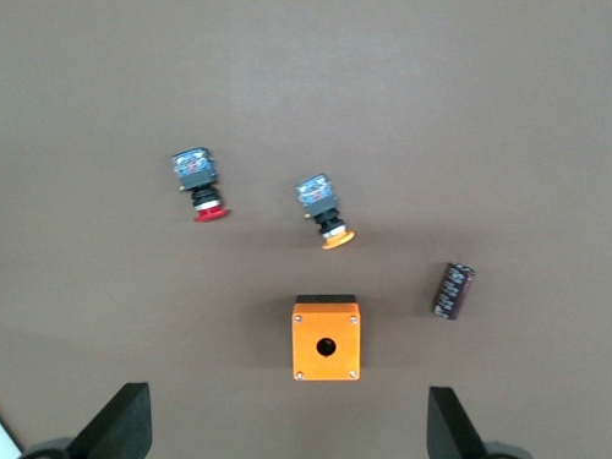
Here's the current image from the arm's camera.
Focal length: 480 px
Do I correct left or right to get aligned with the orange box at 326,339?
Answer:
Right
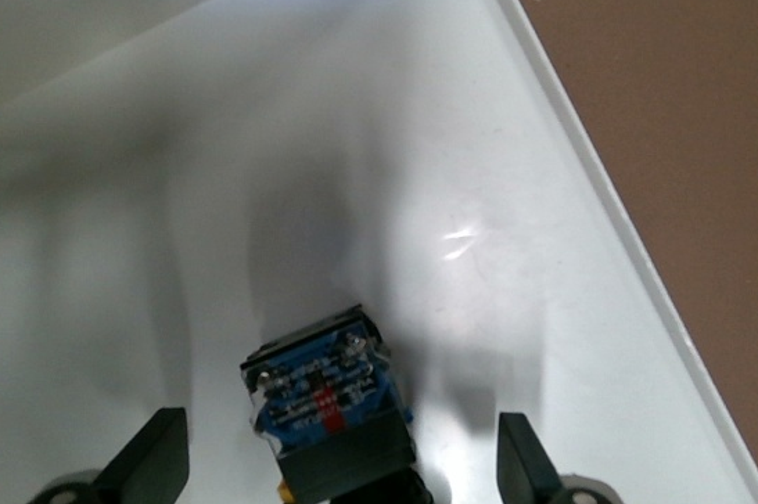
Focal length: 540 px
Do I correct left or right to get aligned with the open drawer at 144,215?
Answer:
Left
